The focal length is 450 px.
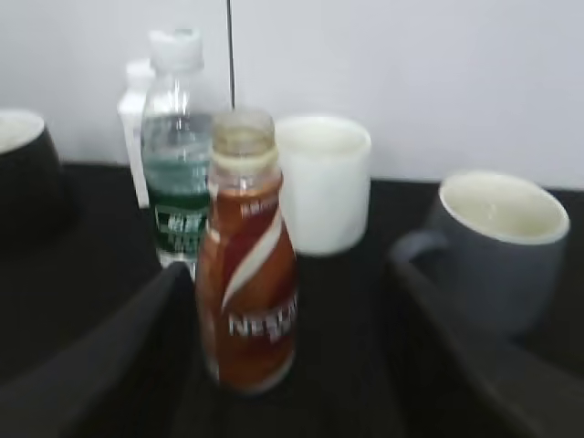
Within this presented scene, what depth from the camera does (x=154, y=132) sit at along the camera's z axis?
0.287m

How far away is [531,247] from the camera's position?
247 mm

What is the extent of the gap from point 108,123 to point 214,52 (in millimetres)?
158

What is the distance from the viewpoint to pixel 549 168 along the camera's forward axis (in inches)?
19.26

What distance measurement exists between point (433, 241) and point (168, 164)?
0.567 ft

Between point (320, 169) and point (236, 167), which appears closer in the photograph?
point (236, 167)

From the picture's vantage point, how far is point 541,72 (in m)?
0.435

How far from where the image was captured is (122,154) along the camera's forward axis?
53.5 centimetres

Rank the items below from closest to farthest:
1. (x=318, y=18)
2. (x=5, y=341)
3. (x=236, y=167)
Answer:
(x=236, y=167), (x=5, y=341), (x=318, y=18)

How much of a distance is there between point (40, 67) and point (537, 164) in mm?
545

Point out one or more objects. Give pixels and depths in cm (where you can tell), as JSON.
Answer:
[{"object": "grey mug", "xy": [496, 246]}, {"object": "coffee bottle", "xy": [246, 275]}, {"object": "white cup", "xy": [321, 183], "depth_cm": 34.6}]

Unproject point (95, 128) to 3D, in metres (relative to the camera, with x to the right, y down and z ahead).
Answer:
(-0.229, -0.086, 0.519)

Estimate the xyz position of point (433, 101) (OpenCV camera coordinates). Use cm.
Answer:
(14.4, -10.3, 46.2)

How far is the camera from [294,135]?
40.2 cm

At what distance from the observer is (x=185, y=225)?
0.309m

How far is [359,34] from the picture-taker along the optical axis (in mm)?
432

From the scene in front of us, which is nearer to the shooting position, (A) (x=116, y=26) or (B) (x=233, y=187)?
(B) (x=233, y=187)

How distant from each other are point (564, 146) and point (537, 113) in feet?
0.168
